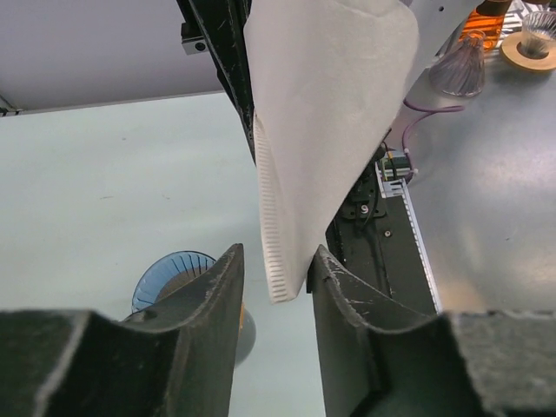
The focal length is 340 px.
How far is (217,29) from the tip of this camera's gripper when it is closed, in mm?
102

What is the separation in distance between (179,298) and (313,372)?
426mm

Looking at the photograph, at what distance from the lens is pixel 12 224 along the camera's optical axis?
0.609 metres

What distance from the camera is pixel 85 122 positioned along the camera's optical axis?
0.726 metres

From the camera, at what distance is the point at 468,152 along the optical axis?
0.621 metres

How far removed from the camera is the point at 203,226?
0.581 meters

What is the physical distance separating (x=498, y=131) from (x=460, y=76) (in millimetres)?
135

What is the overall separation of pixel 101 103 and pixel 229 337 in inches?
33.53

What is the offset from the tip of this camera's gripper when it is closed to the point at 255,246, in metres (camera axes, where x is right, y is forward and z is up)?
(-0.039, 0.409, -0.040)

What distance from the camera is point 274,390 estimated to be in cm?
45.2

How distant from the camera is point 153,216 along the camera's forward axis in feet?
1.963

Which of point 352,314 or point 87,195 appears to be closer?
point 352,314

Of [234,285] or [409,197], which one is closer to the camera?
[234,285]

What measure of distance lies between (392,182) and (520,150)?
25.2cm

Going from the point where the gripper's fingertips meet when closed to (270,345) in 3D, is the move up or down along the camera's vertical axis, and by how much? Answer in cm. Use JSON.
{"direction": "down", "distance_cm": 17.3}

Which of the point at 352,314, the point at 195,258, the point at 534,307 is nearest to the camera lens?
the point at 352,314

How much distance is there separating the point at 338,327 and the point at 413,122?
0.664 m

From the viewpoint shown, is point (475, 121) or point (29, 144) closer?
point (475, 121)

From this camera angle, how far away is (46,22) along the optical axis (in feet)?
2.131

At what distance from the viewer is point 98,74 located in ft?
2.471

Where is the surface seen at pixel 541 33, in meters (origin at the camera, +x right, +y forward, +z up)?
(0.535, 0.691, 0.364)

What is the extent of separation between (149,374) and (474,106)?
781 mm

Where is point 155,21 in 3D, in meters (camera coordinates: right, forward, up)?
(-0.248, 0.663, 0.374)

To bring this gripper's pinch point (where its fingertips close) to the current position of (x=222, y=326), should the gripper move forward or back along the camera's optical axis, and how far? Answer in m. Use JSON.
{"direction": "back", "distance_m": 0.057}

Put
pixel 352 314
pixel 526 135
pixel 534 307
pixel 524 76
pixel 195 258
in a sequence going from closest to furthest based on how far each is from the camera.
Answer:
pixel 352 314, pixel 195 258, pixel 534 307, pixel 526 135, pixel 524 76

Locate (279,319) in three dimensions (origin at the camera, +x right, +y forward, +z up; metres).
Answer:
(-0.002, 0.497, -0.159)

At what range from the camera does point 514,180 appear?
0.586 metres
